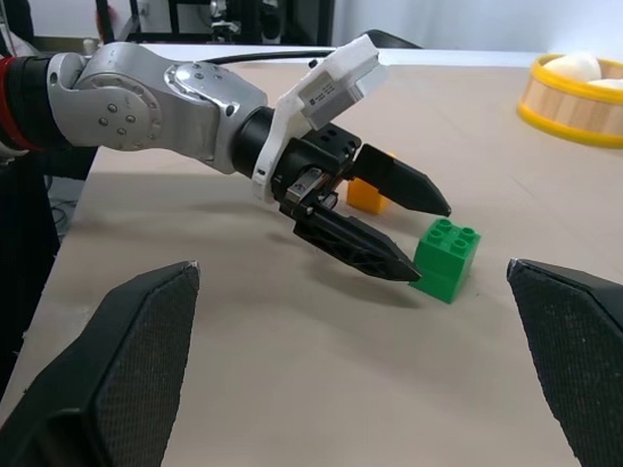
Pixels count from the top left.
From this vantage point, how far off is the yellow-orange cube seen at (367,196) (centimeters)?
around 36 centimeters
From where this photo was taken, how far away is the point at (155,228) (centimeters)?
around 32 centimeters
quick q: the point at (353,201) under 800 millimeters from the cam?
yes
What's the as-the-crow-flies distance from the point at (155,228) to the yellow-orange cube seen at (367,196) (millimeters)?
around 161 millimeters
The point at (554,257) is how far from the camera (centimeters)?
around 34 centimeters
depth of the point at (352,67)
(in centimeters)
around 23 centimeters
